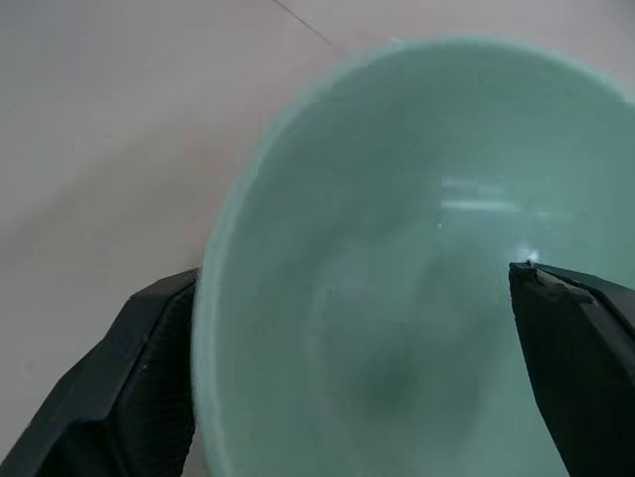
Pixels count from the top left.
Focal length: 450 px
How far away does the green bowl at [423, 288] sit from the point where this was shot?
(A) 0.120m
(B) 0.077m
A
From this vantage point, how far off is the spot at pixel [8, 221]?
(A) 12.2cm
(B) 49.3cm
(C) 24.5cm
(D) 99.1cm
A
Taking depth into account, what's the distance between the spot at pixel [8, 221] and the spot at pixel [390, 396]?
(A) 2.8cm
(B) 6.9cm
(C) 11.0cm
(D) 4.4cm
C
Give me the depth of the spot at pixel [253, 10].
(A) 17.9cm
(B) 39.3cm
A
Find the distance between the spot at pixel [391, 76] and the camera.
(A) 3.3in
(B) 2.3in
A
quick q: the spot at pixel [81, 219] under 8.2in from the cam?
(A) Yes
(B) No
A
